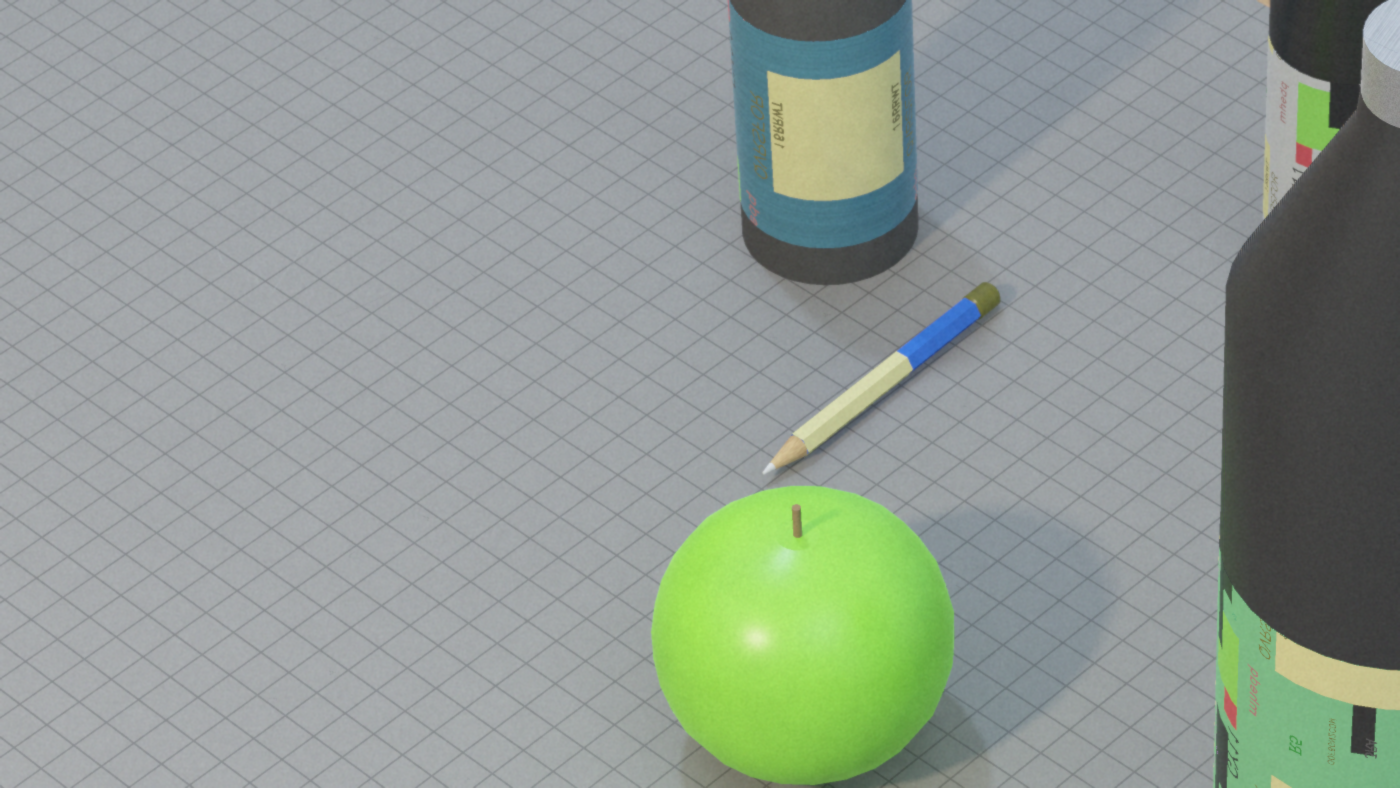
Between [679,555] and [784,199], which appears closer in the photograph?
[679,555]

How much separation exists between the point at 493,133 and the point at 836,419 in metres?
0.179

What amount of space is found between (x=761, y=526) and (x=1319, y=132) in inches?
9.12

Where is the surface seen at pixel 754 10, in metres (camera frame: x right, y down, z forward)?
(0.016, -0.111, 1.475)

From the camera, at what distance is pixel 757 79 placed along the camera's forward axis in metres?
1.493

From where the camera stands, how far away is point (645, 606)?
1.441m

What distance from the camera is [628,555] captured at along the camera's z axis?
4.778 ft

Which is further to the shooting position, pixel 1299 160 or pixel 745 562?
pixel 1299 160

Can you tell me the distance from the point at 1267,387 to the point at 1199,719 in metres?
0.257

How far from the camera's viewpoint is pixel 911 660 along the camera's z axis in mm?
1347

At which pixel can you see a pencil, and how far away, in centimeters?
(887, 375), 149.6 centimeters

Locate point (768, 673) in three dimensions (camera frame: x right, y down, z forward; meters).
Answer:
(0.018, 0.074, 1.338)

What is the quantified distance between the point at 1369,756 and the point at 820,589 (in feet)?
0.599

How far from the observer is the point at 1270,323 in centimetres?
115.5

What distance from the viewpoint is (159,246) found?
1.567m

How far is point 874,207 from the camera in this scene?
152.1 centimetres

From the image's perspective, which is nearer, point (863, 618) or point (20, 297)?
point (863, 618)

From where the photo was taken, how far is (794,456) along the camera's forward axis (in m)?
1.476
